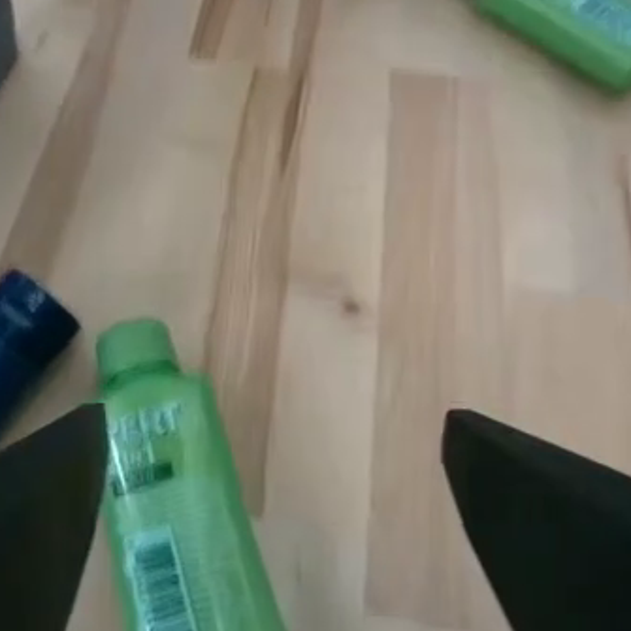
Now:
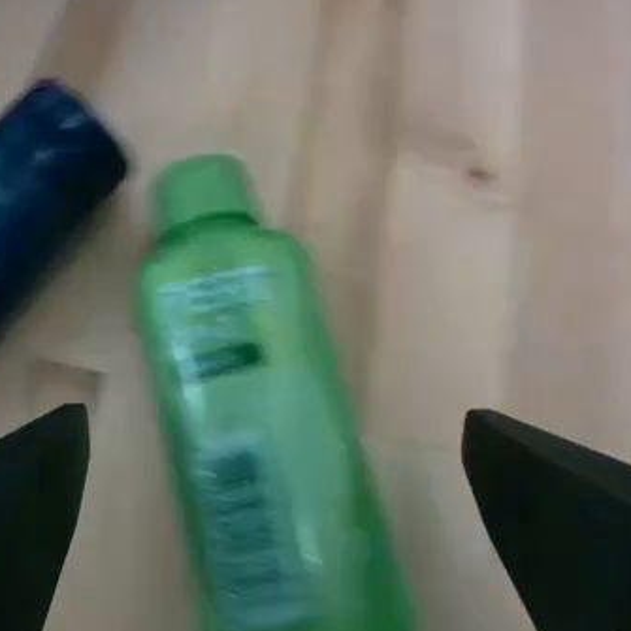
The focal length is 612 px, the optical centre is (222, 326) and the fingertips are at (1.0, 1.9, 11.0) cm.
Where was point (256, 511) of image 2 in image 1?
[173, 586]
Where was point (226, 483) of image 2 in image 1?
[149, 568]
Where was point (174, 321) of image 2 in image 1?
[113, 446]
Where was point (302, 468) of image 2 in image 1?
[206, 551]
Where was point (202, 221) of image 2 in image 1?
[133, 370]
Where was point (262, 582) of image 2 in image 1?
out of view
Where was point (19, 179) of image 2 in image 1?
out of view
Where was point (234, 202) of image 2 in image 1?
[157, 353]
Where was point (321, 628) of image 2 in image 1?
out of view
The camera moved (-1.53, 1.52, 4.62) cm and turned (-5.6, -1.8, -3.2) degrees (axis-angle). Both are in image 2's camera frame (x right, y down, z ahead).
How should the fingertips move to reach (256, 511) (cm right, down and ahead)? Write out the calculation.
In image 1: (173, 586)
Lens distortion: small
Corrected for the turn = (173, 586) rotated by (5.6, 1.8, 3.2) degrees = (181, 515)
Disparity in x = 181 - 256 = -75 px
Pixels from centre = 181 - 222 = -41 px
Depth = (focal length × move right - pixels from centre × move ahead) / disparity = (612 × (-1.53) - (-41) × 4.62) / (-75) = (-936.36 - (-189.42)) / (-75) = -746.94 / (-75) = 10.0 cm
Right of the camera = (x - centre x) × depth / focal length = (256 - 222) × 10.0 / 612 = 0.6 cm
Down from the camera = (y - centre y) × depth / focal length = (511 - 326) × 10.0 / 612 = 3.0 cm
Offset = (right, down, depth) - fingertips = (0.6, 3.0, 10.0) - (1.0, 1.9, 11.0) = (-0.4, 1.1, -1.0) cm
Between the fingers? yes
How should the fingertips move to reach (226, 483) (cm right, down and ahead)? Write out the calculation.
In image 1: (149, 568)
Lens distortion: small
Corrected for the turn = (149, 568) rotated by (5.6, 1.8, 3.2) degrees = (159, 497)
Disparity in x = 159 - 226 = -67 px
Pixels from centre = 159 - 222 = -63 px
Depth = (focal length × move right - pixels from centre × move ahead) / disparity = (612 × (-1.53) - (-63) × 4.62) / (-67) = (-936.36 - (-291.06)) / (-67) = -645.3 / (-67) = 9.6 cm
Right of the camera = (x - centre x) × depth / focal length = (226 - 222) × 9.6 / 612 = 0.1 cm
Down from the camera = (y - centre y) × depth / focal length = (483 - 326) × 9.6 / 612 = 2.5 cm
Offset = (right, down, depth) - fingertips = (0.1, 2.5, 9.6) - (1.0, 1.9, 11.0) = (-0.9, 0.6, -1.4) cm
Between the fingers? yes
